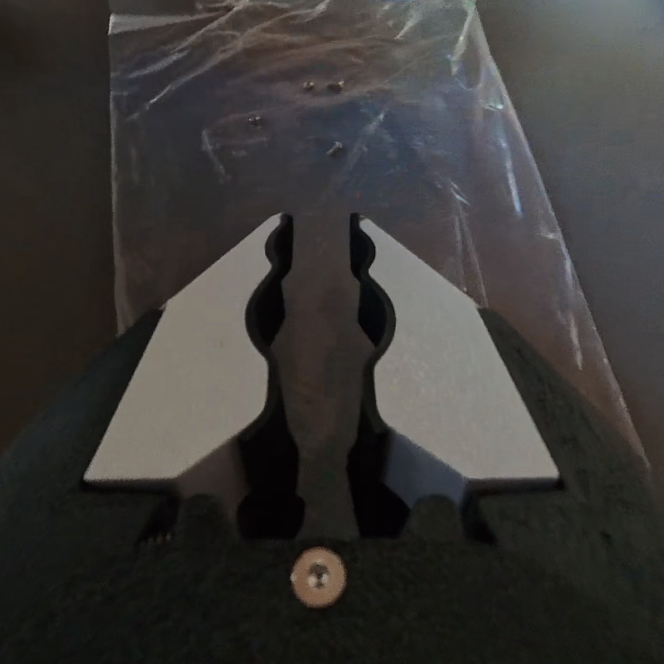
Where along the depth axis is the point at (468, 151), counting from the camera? approximately 0.189 metres
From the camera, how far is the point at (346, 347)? approximately 0.167 metres
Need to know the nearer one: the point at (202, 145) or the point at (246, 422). the point at (246, 422)
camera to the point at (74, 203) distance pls approximately 0.171 metres
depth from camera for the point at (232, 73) approximately 0.190 metres
